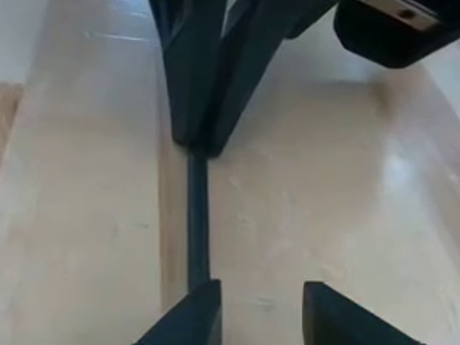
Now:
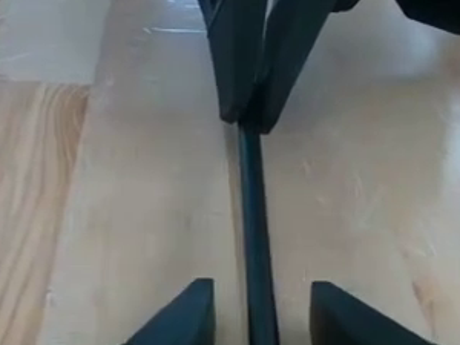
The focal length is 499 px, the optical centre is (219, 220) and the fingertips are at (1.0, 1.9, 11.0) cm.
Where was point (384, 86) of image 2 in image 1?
[314, 106]
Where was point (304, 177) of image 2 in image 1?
[231, 194]
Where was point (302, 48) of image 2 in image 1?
[251, 80]
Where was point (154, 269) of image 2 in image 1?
[78, 281]
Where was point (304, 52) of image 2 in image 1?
[252, 84]
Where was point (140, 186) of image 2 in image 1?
[68, 195]
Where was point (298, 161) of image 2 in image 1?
[226, 178]
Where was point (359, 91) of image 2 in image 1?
[290, 108]
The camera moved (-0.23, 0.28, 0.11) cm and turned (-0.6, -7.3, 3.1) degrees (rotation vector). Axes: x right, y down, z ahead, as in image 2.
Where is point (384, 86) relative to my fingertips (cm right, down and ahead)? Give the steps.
In image 1: (314, 106)
Lens distortion: small
With the camera's turn undone = (314, 106) rotated by (0.6, 7.3, -3.1) degrees = (375, 90)
Disparity in x = 375 - 384 = -9 px, too small to triangulate
Depth by eye: about 18.1 cm
Right of the camera = (x - centre x) * depth / focal length = (384 - 219) * 18.1 / 499 = 6.0 cm
Down from the camera = (y - centre y) * depth / focal length = (86 - 220) * 18.1 / 499 = -4.9 cm
From the fingertips = (right, down, depth) - fingertips = (6.0, -4.9, 18.1) - (1.0, 1.9, 11.0) = (5.0, -6.8, 7.1) cm
If I closed now, would that point be between the fingertips? no
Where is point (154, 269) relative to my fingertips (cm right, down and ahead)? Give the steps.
In image 1: (78, 281)
Lens distortion: small
With the camera's turn undone = (78, 281) rotated by (0.6, 7.3, -3.1) degrees = (148, 280)
Disparity in y = 280 - 269 = 11 px
Pixels from centre = 280 - 220 = 60 px
Depth = (focal length * move down - pixels from centre * move ahead) / disparity = (499 * 0.28 - 60 * 0.11) / 11 = (139.72 - 6.6) / 11 = 133.12 / 11 = 12.1 cm
Right of the camera = (x - centre x) * depth / focal length = (154 - 219) * 12.1 / 499 = -1.6 cm
Down from the camera = (y - centre y) * depth / focal length = (269 - 220) * 12.1 / 499 = 1.2 cm
From the fingertips = (right, down, depth) - fingertips = (-1.6, 1.2, 12.1) - (1.0, 1.9, 11.0) = (-2.6, -0.7, 1.1) cm
If I closed now, would that point be between the fingertips? maybe
